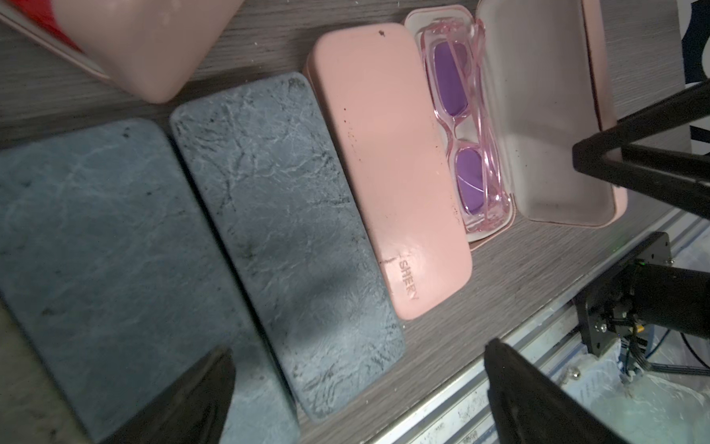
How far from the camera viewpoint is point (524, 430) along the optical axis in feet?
0.270

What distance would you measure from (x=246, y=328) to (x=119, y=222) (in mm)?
63

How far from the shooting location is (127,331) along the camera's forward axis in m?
0.102

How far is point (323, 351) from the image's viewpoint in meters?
0.135

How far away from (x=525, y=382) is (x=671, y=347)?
49.4cm

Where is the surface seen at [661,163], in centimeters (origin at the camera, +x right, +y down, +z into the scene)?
(14.9, -2.7, 12.9)

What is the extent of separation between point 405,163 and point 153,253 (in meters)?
0.126

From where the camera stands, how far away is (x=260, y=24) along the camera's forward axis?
14.8 centimetres

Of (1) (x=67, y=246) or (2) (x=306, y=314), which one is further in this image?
(2) (x=306, y=314)

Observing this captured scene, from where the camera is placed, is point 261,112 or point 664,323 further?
point 664,323

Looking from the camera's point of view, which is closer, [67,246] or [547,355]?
[67,246]

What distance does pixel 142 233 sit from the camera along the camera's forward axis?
10.3 cm

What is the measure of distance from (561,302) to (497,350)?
0.252 meters

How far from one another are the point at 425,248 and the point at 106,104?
178 mm

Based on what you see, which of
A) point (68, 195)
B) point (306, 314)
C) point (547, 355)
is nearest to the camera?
point (68, 195)

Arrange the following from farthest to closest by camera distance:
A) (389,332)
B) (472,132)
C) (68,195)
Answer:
(472,132) → (389,332) → (68,195)

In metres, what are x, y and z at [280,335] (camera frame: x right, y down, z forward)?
(-0.035, 0.049, 0.127)

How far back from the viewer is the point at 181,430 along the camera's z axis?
2.85 inches

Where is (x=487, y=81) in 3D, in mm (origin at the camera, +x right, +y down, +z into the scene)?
(107, -107, 212)

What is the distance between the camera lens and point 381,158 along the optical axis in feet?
0.483

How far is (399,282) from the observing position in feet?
0.511

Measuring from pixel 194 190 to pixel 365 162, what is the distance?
82mm

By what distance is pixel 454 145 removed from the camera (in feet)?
0.672
